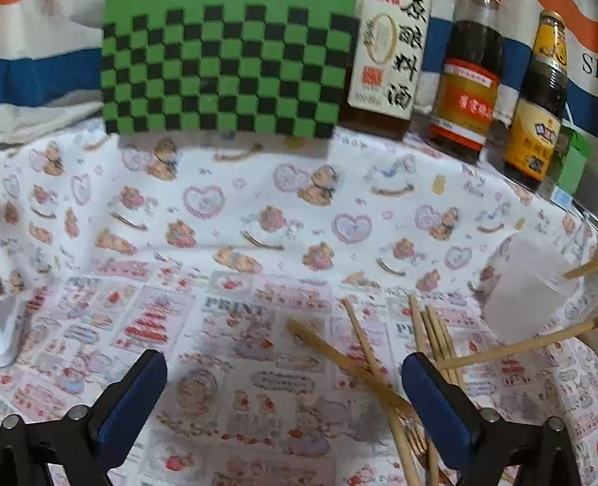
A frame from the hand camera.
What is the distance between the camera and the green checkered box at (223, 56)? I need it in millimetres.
Estimated at 149 millimetres.
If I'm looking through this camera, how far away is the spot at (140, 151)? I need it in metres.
Roughly 0.200 metres.
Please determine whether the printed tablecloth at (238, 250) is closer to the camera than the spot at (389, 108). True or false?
False
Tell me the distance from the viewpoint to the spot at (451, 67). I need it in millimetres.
Roughly 210 millimetres from the viewpoint.
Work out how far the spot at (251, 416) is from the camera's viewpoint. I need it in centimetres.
About 15.4 centimetres.
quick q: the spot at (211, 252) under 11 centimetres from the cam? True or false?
False
